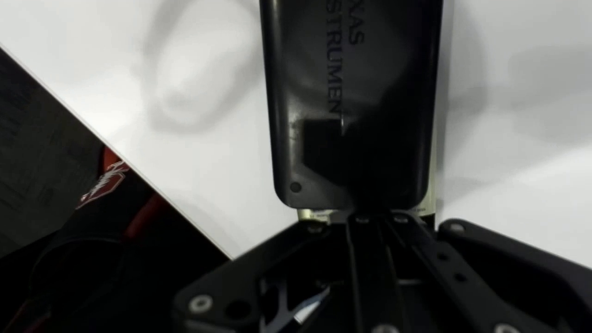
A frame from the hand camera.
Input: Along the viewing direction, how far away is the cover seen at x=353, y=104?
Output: around 0.135 metres
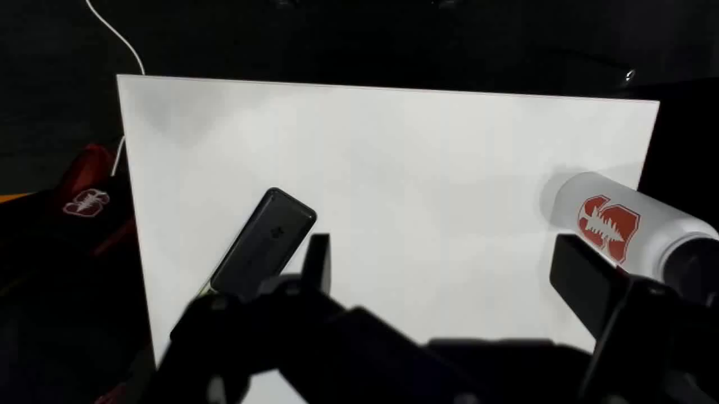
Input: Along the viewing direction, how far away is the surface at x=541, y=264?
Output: around 0.664 metres
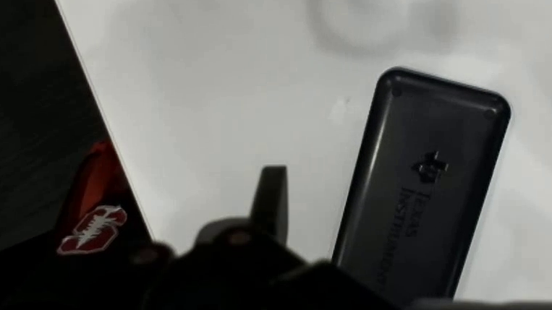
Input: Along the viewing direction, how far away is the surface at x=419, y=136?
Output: around 0.327 metres
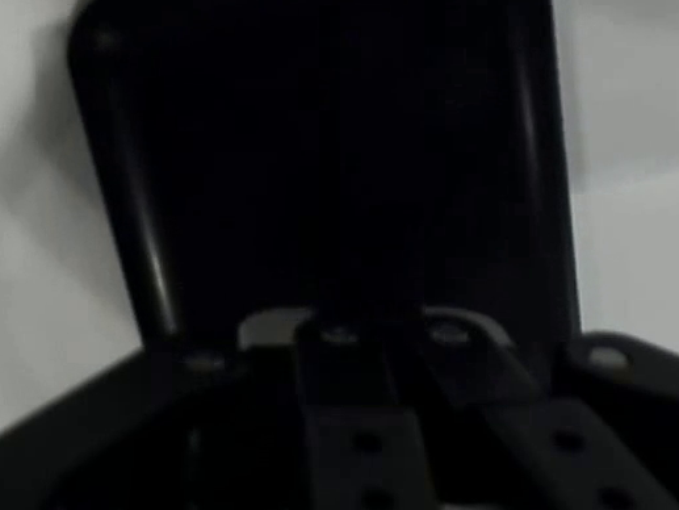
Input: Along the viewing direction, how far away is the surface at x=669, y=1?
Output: around 0.191 metres
